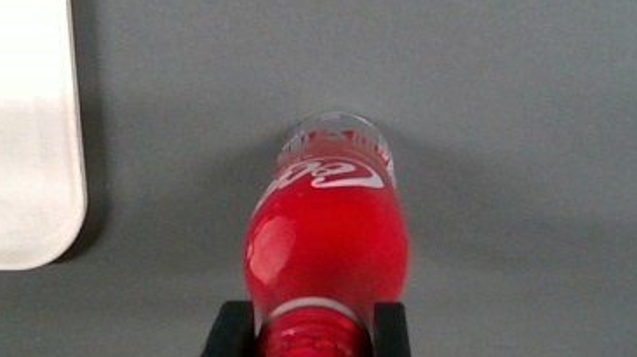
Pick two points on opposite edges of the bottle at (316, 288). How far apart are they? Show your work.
Real size ≈ 4.1 cm
Endpoints: (249, 288), (401, 288)
Apparent size = 401 - 249 = 152 px
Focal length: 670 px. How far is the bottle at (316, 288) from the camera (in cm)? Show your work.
Depth = focal length × real size / apparent size = 670 × 4.1 / 152 = 18.1 cm
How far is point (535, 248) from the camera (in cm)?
32.2
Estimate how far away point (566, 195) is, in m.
0.32
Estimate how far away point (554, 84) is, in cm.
30.8
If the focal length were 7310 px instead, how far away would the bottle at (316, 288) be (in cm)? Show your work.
Depth = focal length × real size / apparent size = 7310 × 4.1 / 152 = 197.2 cm
